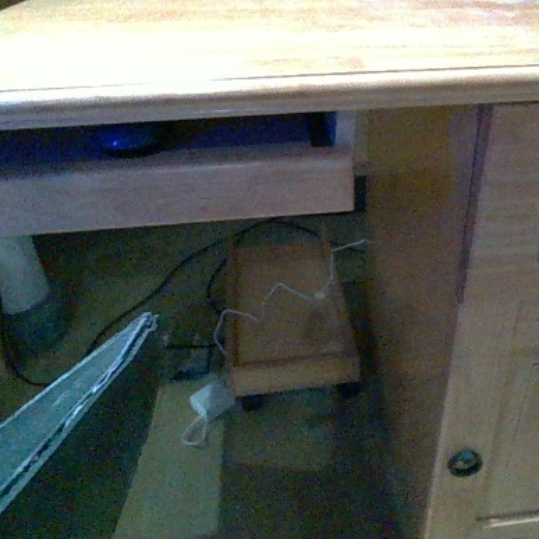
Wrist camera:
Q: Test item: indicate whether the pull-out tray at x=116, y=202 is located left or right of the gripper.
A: Left
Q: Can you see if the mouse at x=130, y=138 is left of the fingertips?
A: Yes
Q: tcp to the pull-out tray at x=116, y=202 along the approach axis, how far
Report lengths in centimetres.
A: 26.0 centimetres
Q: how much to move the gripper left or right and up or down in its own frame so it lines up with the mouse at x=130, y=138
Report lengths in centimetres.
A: Left by 15.2 centimetres and down by 7.7 centimetres
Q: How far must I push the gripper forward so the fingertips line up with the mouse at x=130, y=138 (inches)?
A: 10.9 inches
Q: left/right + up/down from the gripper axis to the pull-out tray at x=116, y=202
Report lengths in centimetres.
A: Left by 16.4 centimetres and down by 11.8 centimetres
